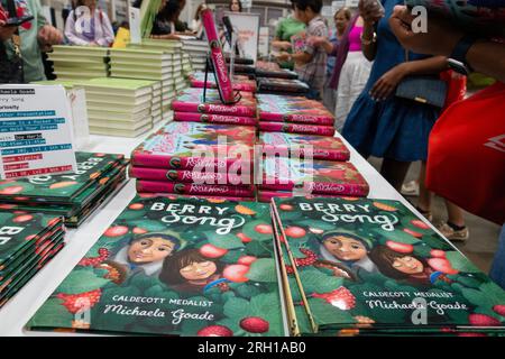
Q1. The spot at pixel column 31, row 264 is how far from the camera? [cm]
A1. 64.9

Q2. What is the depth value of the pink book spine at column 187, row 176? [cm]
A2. 78.2

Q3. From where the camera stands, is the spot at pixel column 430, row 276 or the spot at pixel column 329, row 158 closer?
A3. spot at pixel column 430, row 276

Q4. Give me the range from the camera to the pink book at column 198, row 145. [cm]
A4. 83.3

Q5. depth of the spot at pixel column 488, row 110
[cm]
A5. 79.0

